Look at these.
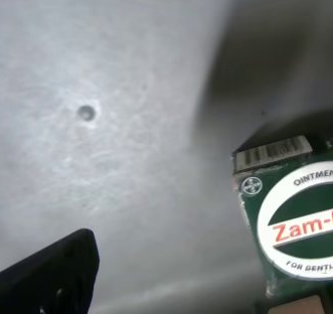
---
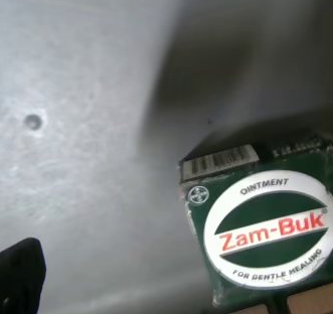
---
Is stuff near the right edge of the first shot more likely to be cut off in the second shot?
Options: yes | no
no
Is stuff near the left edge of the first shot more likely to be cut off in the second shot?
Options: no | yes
yes
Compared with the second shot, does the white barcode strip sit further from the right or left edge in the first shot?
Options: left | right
left
